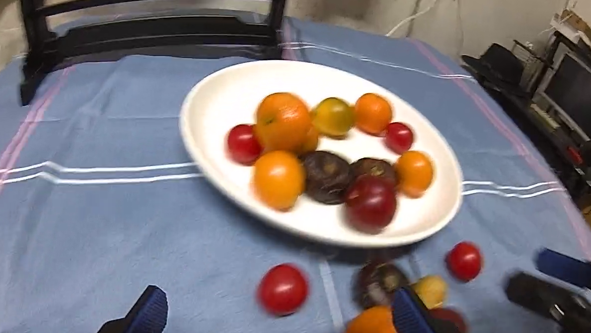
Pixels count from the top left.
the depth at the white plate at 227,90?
289 millimetres
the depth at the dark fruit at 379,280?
179 millimetres
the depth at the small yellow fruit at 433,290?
178 millimetres
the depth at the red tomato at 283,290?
164 millimetres
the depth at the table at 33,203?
187 millimetres
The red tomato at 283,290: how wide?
28 millimetres
